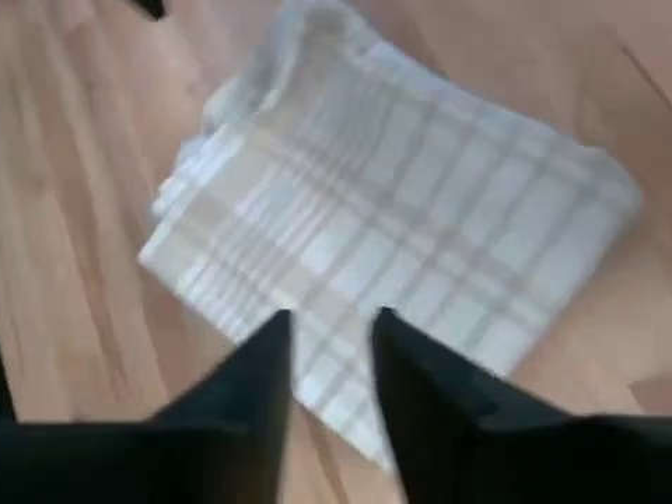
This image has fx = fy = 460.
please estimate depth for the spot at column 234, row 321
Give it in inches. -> Around 12.0 in.
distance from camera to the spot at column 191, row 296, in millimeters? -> The depth is 315 mm.
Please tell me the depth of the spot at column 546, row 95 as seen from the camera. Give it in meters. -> Somewhere near 0.280 m.
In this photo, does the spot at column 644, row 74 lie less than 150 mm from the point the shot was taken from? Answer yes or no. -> No.
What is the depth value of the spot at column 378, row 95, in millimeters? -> Close to 304 mm.
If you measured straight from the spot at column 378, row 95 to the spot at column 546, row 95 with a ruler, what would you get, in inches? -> It comes to 3.9 in.
